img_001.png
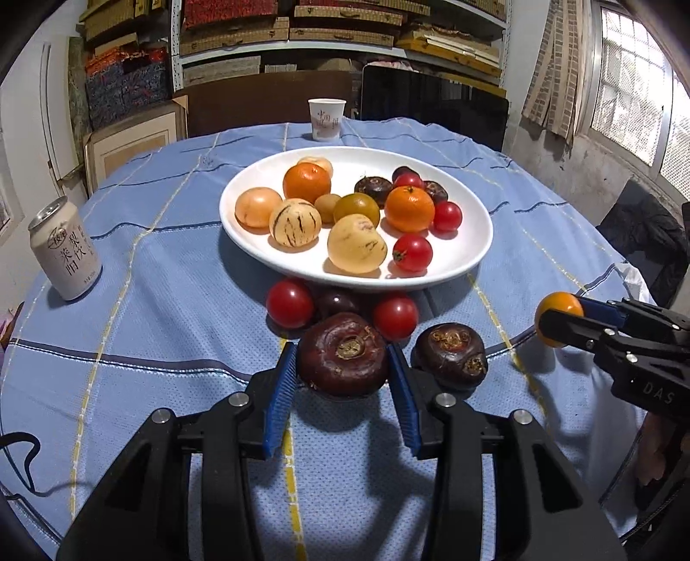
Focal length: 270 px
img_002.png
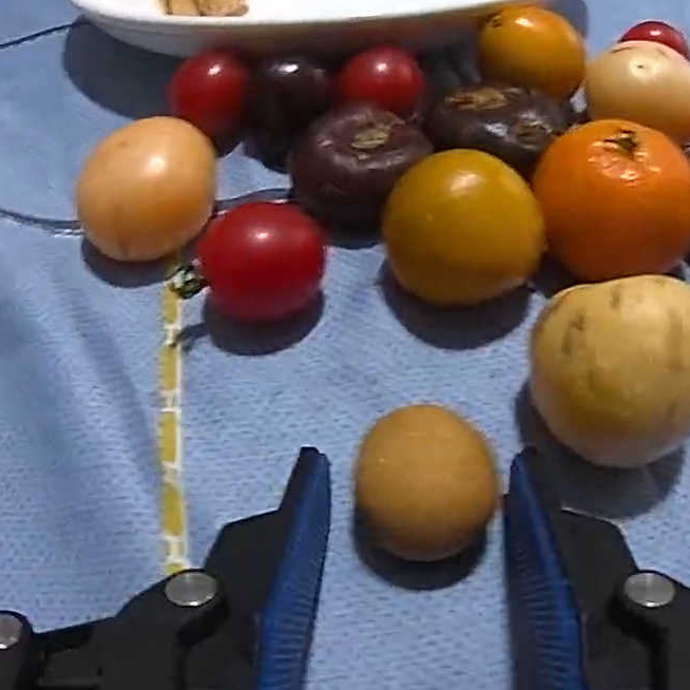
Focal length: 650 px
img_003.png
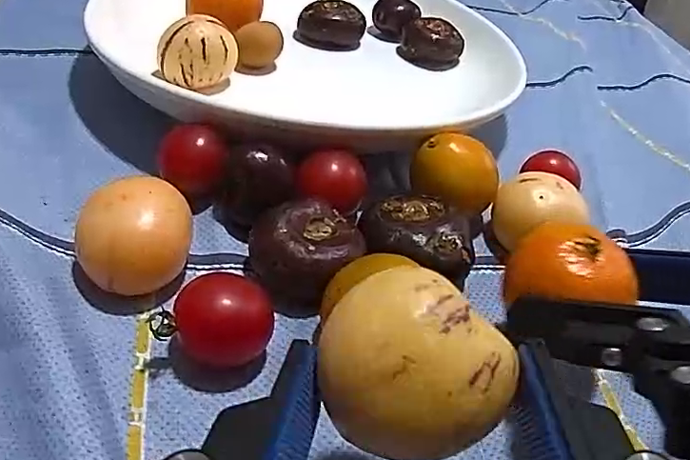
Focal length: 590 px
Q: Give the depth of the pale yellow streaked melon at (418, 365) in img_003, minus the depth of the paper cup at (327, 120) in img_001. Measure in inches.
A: -12.7
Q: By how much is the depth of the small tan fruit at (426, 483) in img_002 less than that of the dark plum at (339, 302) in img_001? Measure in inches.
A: 1.7
